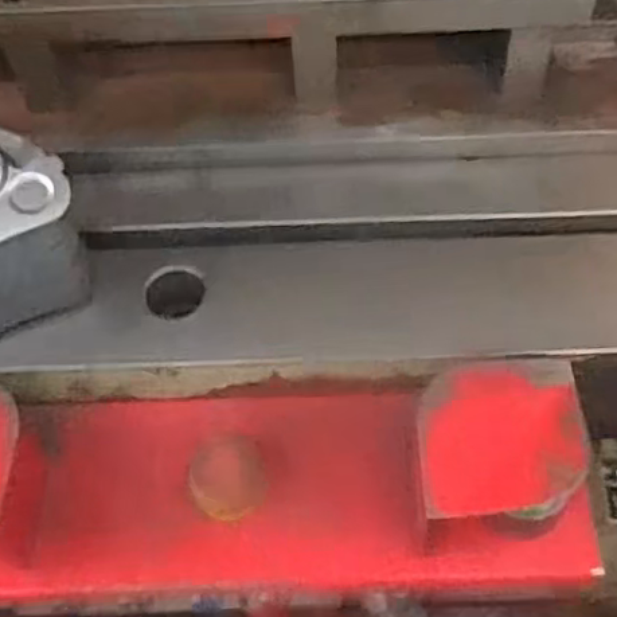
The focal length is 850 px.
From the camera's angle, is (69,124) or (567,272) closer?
(567,272)

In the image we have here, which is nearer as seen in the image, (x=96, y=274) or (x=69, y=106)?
(x=96, y=274)

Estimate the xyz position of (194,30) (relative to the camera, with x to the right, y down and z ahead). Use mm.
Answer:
(-104, -254, 762)

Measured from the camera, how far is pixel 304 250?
2.398ft

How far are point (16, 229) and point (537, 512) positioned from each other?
41.6cm

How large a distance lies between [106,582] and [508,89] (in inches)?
21.52

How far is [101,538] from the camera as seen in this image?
27.24 inches

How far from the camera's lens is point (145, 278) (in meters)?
0.735

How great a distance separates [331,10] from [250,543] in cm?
45.1

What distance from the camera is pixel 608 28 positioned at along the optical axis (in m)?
0.827

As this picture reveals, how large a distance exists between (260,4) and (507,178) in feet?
0.874

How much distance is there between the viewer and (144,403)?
709 mm

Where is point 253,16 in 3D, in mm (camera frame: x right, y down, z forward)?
(-49, -260, 742)

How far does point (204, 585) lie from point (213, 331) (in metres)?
0.203

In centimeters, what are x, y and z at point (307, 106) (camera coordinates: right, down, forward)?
(-0.1, -19.2, 79.7)

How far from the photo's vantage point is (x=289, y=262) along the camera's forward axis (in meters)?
0.729

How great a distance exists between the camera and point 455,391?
0.629 metres

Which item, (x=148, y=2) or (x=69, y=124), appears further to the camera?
(x=69, y=124)

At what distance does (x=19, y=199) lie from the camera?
0.620 metres

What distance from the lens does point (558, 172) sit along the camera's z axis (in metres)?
0.747

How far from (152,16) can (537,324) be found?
43.3 centimetres
